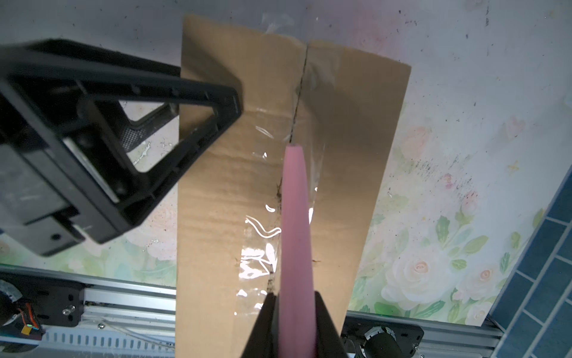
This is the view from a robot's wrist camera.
1. Need depth of point 452,150 from the camera. In cm, please. Use a full sentence.
The picture puts point 452,150 at a depth of 32.8 cm.
2. How far away from the viewer does point 366,154 sit? In cm, please. Use a full sentence.
Relative to the camera, point 366,154 sits at a depth of 13.1 cm.
3. In this image, is point 375,315 over 68 cm away from the camera? True or false?
false
4. Out of point 228,328 and point 72,285, which is closer in? Use a full sentence.
Of point 72,285 and point 228,328, the one nearer the lens is point 228,328.
5. Point 270,177 or point 124,298, which one's closer? Use a full sentence.
Of point 124,298 and point 270,177, the camera is closer to point 270,177.
6. Measure point 228,328 to point 452,150, straight line. In cm, please. Use a full sentence.
The straight-line distance between point 228,328 and point 452,150 is 38.8 cm.
